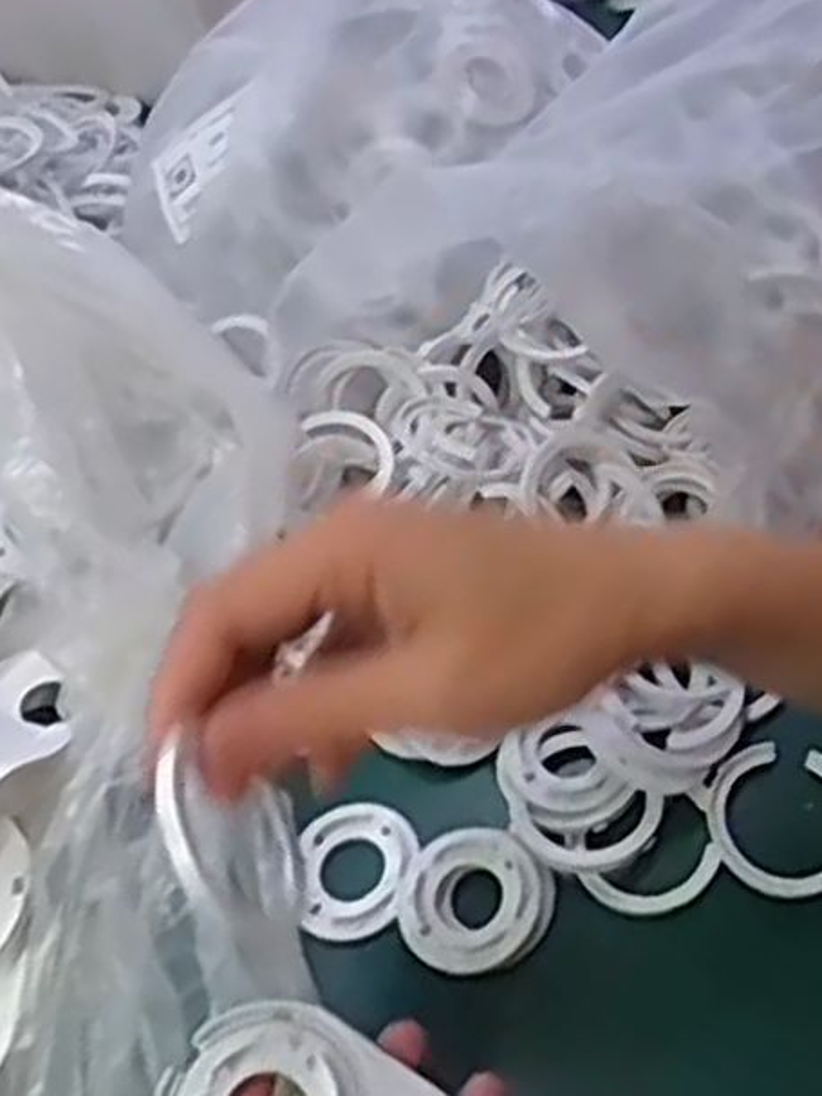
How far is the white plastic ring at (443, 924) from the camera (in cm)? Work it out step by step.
Opposite edges: (396, 900), (556, 899)
Real size: about 5.1 cm
Apparent size = sqrt((556 - 396)^2 + (900 - 899)^2) = 160 px
Focal length: about 1250 px
Depth = focal length * real size / apparent size = 1250 * 5.1 / 160 = 39.8 cm
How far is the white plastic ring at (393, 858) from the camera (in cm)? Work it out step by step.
Opposite edges: (360, 802), (360, 941)
Real size: about 4.6 cm
Apparent size = 941 - 802 = 139 px
Depth = focal length * real size / apparent size = 1250 * 4.6 / 139 = 41.4 cm
